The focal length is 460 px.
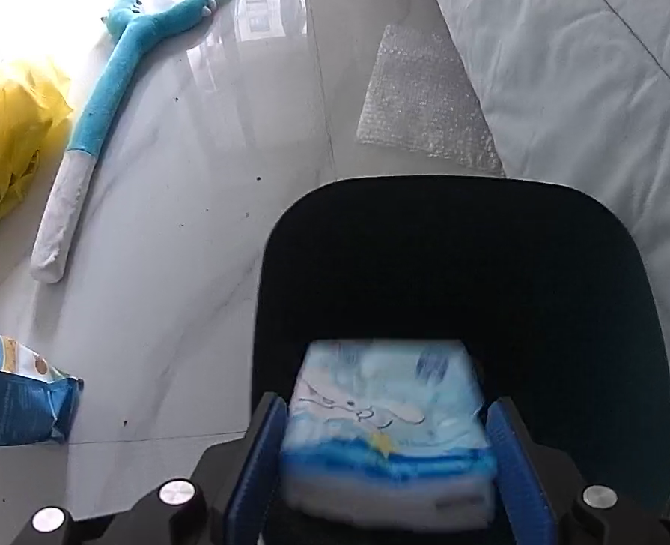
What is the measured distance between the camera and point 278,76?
2.194 ft

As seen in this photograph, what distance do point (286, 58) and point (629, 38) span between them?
58.1 centimetres

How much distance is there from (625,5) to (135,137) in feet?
2.070

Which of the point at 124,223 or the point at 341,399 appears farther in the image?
the point at 124,223

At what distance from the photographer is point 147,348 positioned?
19.69 inches

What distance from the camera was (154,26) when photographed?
0.677 meters

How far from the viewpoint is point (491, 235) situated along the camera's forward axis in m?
0.256

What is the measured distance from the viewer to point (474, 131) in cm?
61.8

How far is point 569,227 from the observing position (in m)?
0.246

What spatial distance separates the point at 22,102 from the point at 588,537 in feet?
2.393

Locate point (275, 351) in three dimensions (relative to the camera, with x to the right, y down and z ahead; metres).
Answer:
(-0.029, 0.037, 0.215)

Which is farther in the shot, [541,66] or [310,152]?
[310,152]

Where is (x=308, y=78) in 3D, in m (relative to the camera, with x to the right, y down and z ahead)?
(-0.045, -0.297, 0.665)

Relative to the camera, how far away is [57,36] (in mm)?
748

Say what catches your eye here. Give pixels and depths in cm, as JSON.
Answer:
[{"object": "long blue-and-white plush toy", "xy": [120, 92], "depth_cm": 63.9}, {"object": "blue-and-white cartoon-print tissue pack", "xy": [390, 429], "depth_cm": 10.5}]

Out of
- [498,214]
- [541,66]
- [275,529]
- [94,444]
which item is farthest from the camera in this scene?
[94,444]

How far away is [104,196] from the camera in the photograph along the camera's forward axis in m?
0.583

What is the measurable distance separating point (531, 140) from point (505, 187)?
0.346 ft
